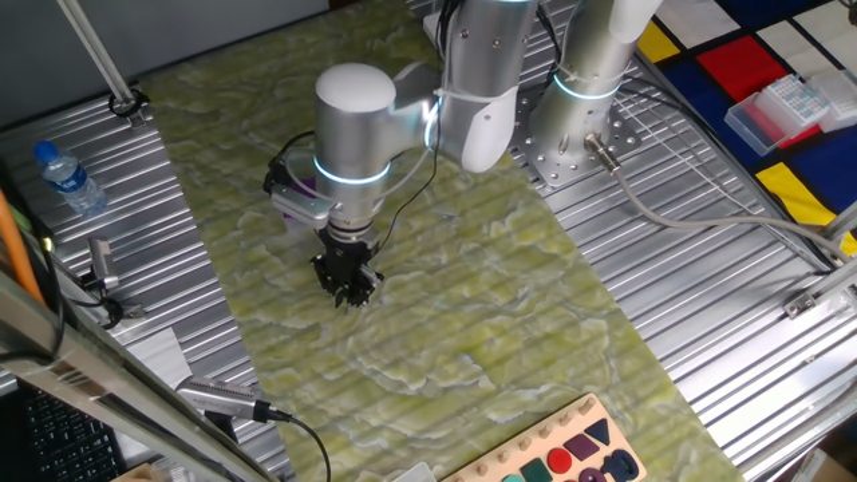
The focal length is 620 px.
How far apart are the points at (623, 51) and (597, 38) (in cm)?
5.5
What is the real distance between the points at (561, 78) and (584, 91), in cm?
4.6
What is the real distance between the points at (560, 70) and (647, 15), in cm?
17.7
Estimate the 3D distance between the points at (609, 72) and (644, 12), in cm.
12.6
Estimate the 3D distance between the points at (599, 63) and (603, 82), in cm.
4.7
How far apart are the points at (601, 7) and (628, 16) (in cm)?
4.2
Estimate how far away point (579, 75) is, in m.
1.043
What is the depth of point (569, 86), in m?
1.074
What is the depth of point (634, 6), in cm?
88.5
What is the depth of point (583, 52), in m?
1.003
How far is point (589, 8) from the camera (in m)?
0.943
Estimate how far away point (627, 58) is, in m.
1.018
